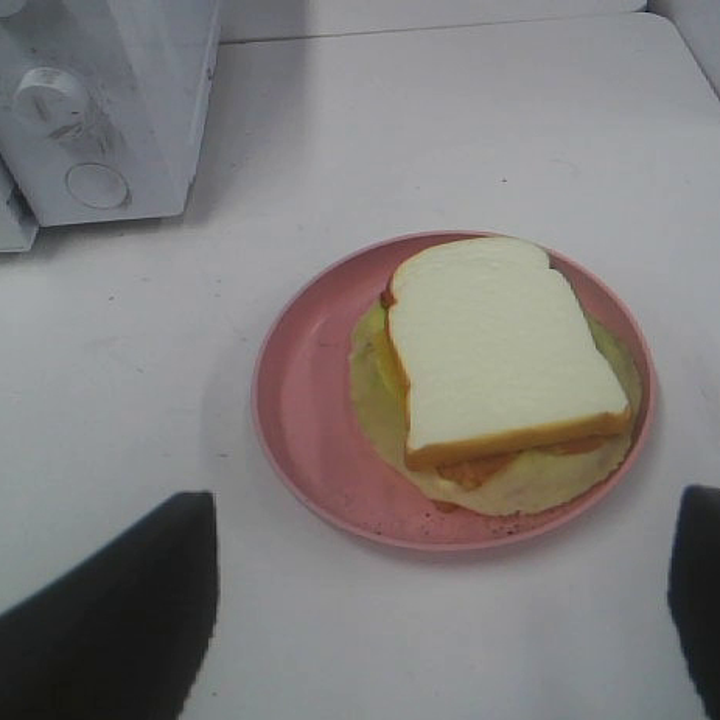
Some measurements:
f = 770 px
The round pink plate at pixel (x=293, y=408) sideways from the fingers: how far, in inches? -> left by 3.0
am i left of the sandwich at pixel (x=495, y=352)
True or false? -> True
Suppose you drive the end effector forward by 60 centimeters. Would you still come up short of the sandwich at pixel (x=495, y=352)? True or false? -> False
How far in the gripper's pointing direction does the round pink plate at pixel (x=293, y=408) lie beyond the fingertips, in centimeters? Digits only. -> 28.2
